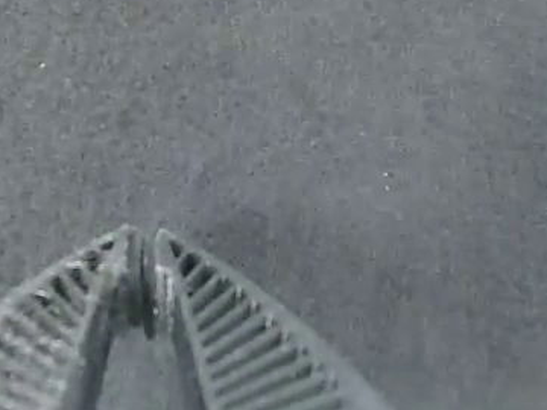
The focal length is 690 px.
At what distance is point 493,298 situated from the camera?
0.556 ft

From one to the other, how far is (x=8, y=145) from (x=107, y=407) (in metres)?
0.063

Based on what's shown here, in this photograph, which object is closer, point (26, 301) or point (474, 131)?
point (26, 301)

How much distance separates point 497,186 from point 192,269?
8.7 cm

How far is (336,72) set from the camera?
17.3 cm

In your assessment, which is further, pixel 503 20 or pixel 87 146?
pixel 503 20

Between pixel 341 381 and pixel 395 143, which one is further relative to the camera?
pixel 395 143

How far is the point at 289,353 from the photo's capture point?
0.097 meters

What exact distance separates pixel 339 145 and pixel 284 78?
21 mm

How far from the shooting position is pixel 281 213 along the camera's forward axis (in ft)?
0.539

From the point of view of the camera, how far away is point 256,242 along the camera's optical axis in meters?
0.162

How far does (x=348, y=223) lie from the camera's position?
0.547 feet

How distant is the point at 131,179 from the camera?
0.158m

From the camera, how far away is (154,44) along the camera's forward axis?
166 millimetres

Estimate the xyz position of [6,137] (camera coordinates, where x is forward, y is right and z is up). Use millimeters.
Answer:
(155, -62, 16)

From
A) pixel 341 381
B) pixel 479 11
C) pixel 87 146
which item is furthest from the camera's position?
pixel 479 11

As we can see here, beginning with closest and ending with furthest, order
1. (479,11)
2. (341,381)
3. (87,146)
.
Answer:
(341,381) → (87,146) → (479,11)

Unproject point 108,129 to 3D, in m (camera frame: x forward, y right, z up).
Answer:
(0.159, -0.039, 0.018)

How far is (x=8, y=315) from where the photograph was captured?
0.097m

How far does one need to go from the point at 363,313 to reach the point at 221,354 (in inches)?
2.81

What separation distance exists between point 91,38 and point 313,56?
0.182ft

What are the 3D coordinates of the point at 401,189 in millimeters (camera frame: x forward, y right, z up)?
(170, 30, 4)
